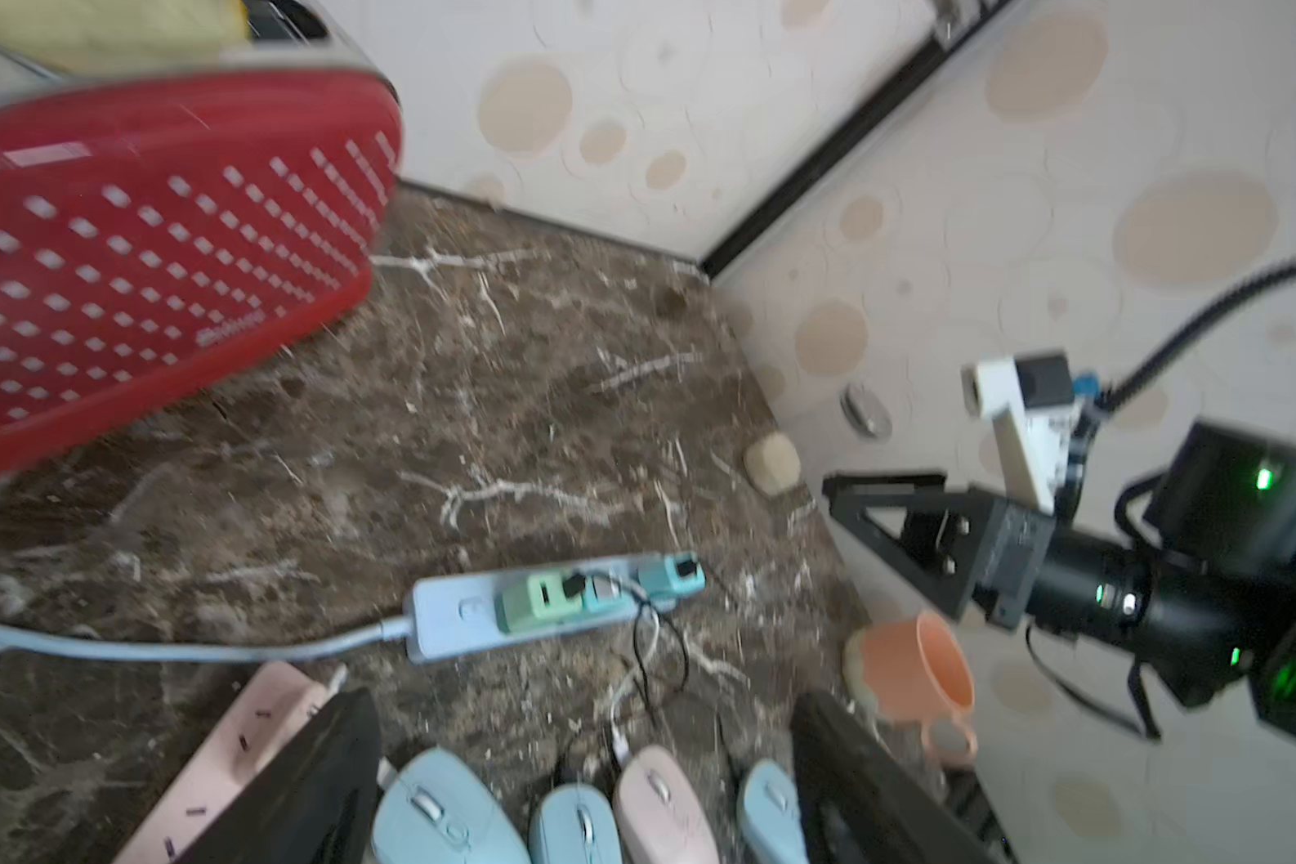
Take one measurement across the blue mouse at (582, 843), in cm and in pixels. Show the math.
True span ≈ 5.6 cm
Opposite edges: (531, 849), (619, 840)
Span in the image = √((619 − 531)² + (849 − 840)²) = 88 px
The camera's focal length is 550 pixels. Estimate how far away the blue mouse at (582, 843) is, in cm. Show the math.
Distance = focal length × true span ÷ span in the image = 550 × 5.6 ÷ 88 = 35.0 cm
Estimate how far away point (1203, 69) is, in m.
0.519
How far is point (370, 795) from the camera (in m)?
0.094
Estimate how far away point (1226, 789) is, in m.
0.511
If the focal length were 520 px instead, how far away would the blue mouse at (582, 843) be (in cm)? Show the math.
Distance = focal length × true span ÷ span in the image = 520 × 5.6 ÷ 88 = 33.1 cm
